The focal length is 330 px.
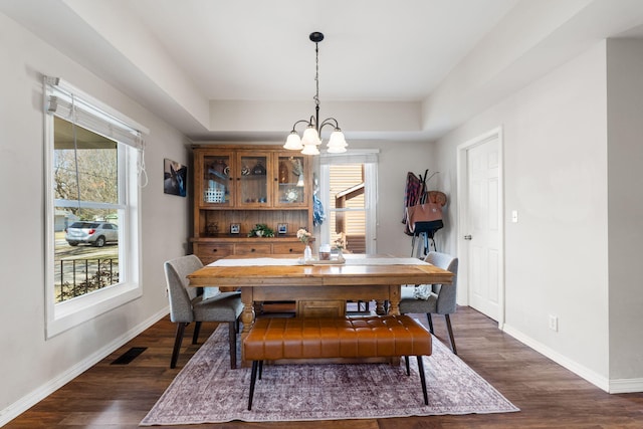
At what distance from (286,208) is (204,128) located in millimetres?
1458

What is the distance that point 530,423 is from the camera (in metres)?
1.79

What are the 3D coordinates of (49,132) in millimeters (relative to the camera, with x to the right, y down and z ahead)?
(-1737, -526, 2123)

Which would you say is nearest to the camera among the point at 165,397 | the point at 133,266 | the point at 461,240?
the point at 165,397

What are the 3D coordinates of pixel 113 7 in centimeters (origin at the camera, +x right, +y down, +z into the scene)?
(-133, -132, 212)

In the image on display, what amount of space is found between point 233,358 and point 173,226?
7.30ft

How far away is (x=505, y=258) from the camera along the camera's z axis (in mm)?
3229

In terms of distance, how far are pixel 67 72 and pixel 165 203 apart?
1.76 m

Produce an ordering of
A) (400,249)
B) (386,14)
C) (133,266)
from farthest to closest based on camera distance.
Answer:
(400,249) → (133,266) → (386,14)

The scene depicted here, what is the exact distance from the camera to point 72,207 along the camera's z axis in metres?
2.46

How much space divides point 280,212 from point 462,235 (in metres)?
2.46

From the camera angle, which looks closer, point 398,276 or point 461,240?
point 398,276

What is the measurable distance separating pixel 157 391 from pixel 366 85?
3454mm

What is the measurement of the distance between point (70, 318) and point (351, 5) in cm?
293

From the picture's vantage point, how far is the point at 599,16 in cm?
185

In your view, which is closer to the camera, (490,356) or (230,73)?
(490,356)

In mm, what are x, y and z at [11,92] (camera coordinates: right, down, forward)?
(-1739, -682, 1864)

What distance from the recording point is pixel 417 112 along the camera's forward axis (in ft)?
14.2

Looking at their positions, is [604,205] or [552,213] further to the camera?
[552,213]

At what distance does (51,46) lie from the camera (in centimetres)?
214

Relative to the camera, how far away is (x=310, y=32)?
2.67 metres

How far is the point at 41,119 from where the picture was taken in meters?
2.07

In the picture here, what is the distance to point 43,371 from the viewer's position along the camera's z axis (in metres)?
2.07
